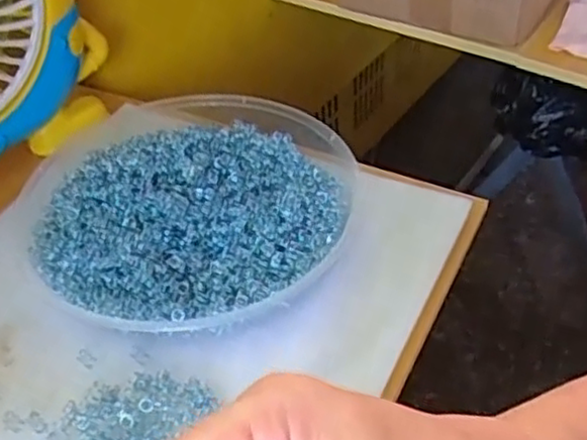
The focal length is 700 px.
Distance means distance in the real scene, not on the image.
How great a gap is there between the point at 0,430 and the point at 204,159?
0.237 m

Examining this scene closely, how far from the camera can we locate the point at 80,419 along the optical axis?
16.25 inches

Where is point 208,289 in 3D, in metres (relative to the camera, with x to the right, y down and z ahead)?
(-0.056, 0.046, 0.467)

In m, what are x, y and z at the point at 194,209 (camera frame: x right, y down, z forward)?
(-0.071, -0.008, 0.512)

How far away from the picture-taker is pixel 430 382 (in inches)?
42.52

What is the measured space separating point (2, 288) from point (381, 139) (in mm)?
1134

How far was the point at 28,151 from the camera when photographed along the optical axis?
2.128 feet

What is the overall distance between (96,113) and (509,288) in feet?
2.736

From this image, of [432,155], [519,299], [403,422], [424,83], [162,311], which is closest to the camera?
[403,422]

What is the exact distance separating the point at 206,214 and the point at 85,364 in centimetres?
13.3

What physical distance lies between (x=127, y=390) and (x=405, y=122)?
45.40 inches

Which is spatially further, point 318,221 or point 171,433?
point 318,221

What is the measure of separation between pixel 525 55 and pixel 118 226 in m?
0.457

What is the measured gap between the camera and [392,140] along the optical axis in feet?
5.073

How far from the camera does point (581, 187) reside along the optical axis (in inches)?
49.33

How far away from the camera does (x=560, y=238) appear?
4.399ft

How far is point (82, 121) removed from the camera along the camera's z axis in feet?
2.143

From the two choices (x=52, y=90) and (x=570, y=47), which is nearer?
(x=52, y=90)

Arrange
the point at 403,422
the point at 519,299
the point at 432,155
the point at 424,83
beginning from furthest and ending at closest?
1. the point at 432,155
2. the point at 424,83
3. the point at 519,299
4. the point at 403,422

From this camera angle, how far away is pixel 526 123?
82.4 cm

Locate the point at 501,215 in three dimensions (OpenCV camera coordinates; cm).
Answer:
(41.0, -0.9, 136.9)

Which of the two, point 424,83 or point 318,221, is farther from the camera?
point 424,83

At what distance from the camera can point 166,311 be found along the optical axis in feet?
1.477
